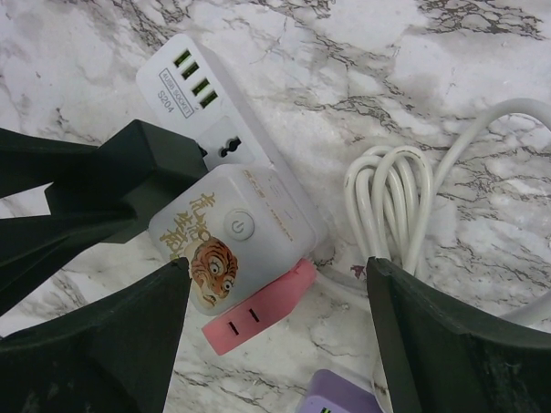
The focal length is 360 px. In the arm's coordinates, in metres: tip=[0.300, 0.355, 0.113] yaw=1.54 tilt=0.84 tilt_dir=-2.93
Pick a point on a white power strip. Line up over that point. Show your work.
White power strip: pixel (185, 84)
Where the gripper would land: (287, 264)
Offset right in the picture: about -0.080 m
Offset up in the picture: about 0.102 m
Picture right, in the arm's axes = (cos(yaw), sin(yaw)) = (cos(1.54), sin(1.54)) = (0.031, 1.000)
Picture up, in the arm's axes = (-sin(yaw), cos(yaw)) = (-1.000, 0.031)
Move = offset right * picture right + offset up * picture up = -0.080 * (0.031, 1.000) + 0.102 * (-1.000, 0.031) = (-0.104, -0.077) m
Target = tip + move = (0.300, 0.355) + (-0.104, -0.077) = (0.196, 0.278) m
Length of the move = sqrt((-0.104)^2 + (-0.077)^2) = 0.129 m
Already lined up (within 0.02 m)? 0.129 >= 0.02, so no
